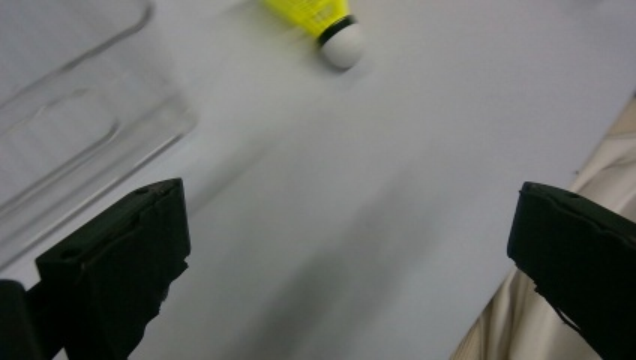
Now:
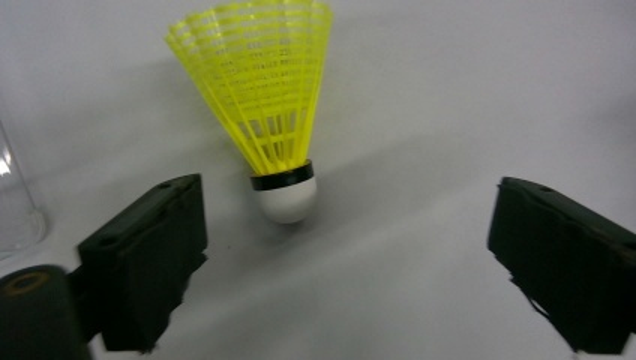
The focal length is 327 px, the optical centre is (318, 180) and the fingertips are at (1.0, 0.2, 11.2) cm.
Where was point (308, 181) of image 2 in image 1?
[352, 26]
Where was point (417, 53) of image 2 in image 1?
out of view
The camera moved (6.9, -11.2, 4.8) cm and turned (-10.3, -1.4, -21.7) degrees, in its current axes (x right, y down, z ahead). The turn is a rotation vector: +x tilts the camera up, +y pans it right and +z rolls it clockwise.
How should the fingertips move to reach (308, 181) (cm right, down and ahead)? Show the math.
Match in image 1: (352, 26)
Lens distortion: small
Without the rotation = (352, 26) rotated by (10.3, 1.4, 21.7) degrees = (436, -24)
Parallax in y = -24 - 181 = -205 px
Pixels from centre = -24 - 180 = -204 px
Depth = (focal length * move down - pixels from centre * move ahead) / parallax = (327 * (-11.2) - (-204) * 4.8) / (-205) = (-3662.4 - (-979.2)) / (-205) = -2683.2 / (-205) = 13.1 cm
Right of the camera = (x - centre x) * depth / focal length = (308 - 318) * 13.1 / 327 = -0.4 cm
Down from the camera = (y - centre y) * depth / focal length = (181 - 180) * 13.1 / 327 = 0.0 cm
Offset = (right, down, depth) - fingertips = (-0.4, 0.0, 13.1) - (1.0, 0.2, 11.2) = (-1.4, -0.2, 1.9) cm
Between the fingers? no
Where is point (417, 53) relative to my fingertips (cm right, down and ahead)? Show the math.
Match in image 1: out of view, so can't triangulate
Depth ≈ 17.2 cm
Right of the camera = (x - centre x) * depth / focal length = (417 - 318) * 17.2 / 327 = 5.2 cm
Down from the camera = (y - centre y) * depth / focal length = (53 - 180) * 17.2 / 327 = -6.7 cm
Offset = (right, down, depth) - fingertips = (5.2, -6.7, 17.2) - (1.0, 0.2, 11.2) = (4.2, -6.9, 6.0) cm
Between the fingers? no
